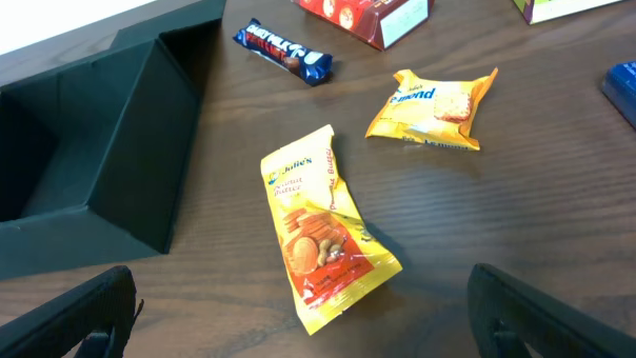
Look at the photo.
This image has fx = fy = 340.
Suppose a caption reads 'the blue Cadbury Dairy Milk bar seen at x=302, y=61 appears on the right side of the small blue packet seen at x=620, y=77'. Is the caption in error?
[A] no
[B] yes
B
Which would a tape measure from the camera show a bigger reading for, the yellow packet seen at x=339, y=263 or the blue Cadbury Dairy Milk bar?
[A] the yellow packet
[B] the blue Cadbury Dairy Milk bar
B
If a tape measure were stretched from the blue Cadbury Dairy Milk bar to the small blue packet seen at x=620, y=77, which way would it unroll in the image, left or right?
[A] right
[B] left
A
